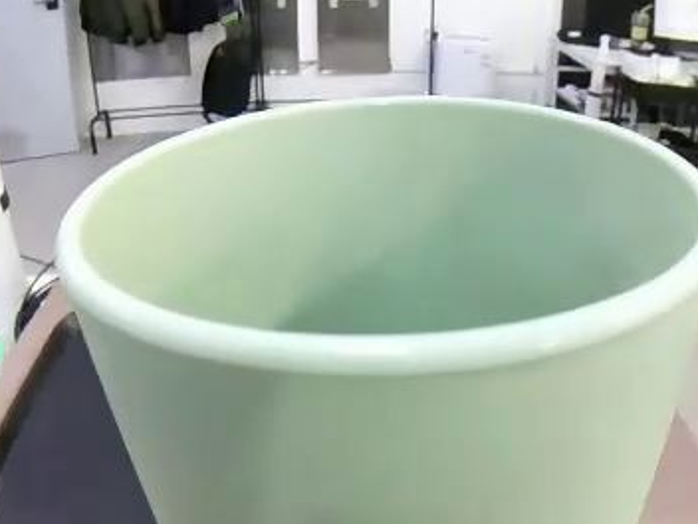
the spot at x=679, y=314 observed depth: 63 millimetres
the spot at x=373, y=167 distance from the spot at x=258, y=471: 69 millimetres
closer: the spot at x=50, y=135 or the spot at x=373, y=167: the spot at x=373, y=167
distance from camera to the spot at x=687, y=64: 2911 millimetres
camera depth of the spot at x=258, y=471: 64 millimetres
